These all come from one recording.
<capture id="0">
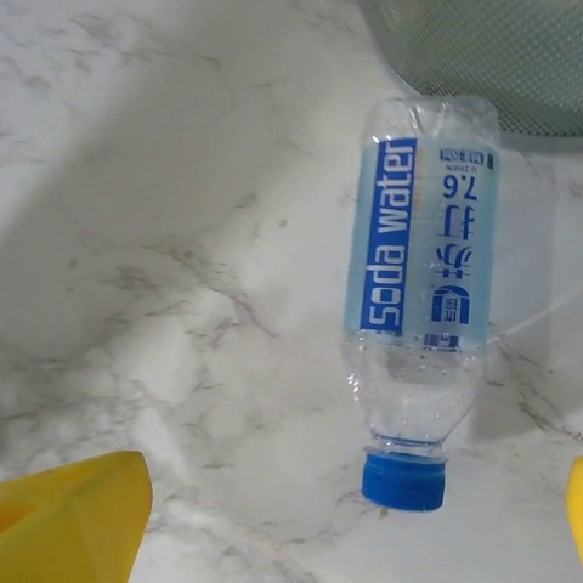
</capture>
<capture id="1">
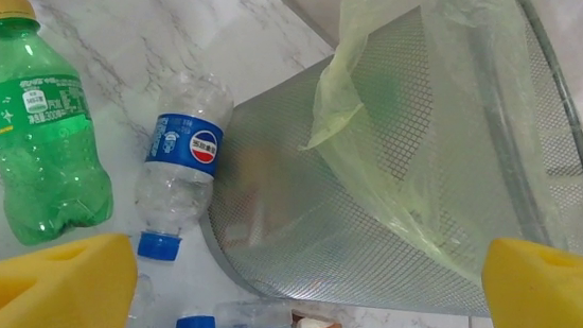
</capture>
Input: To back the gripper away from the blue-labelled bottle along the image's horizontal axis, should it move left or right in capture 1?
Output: Right.
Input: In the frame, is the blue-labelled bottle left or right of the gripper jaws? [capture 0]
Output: Right.
